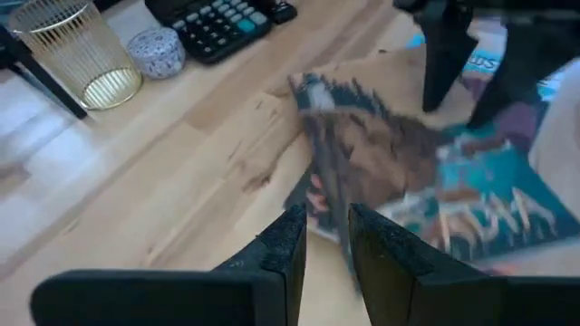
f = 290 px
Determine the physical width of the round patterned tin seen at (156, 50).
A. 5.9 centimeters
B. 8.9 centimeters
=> A.
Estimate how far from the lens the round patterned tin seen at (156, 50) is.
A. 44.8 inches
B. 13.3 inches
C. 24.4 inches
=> B.
